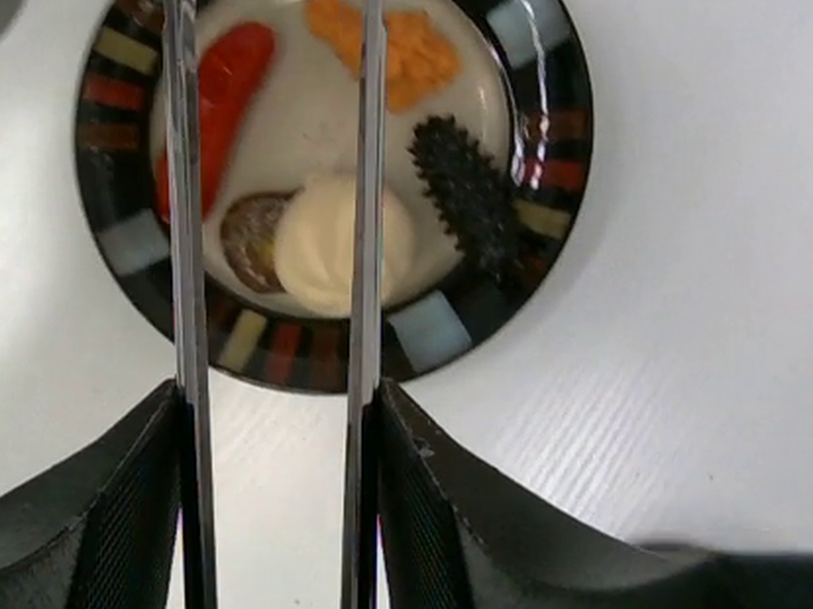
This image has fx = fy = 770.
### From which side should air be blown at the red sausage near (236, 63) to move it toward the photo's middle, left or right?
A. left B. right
A. left

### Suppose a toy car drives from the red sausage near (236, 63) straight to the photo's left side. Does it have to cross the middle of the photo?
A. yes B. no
B. no

